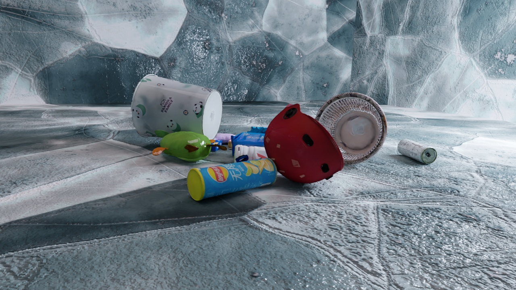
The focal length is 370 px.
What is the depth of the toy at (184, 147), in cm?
114.9
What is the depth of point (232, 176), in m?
0.826
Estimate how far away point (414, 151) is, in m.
1.221
